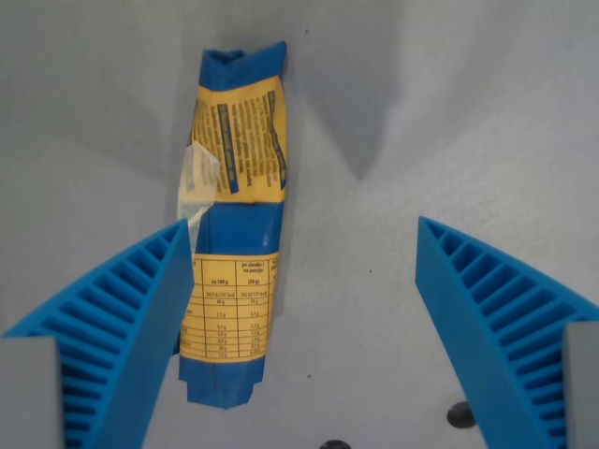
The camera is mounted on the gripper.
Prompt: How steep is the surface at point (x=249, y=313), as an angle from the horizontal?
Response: Around 8 deg.

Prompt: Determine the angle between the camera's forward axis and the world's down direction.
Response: Around 23 deg.

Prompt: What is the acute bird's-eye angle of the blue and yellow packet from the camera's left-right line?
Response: Around 83 deg.

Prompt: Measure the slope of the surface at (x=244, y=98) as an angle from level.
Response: Around 31 deg.

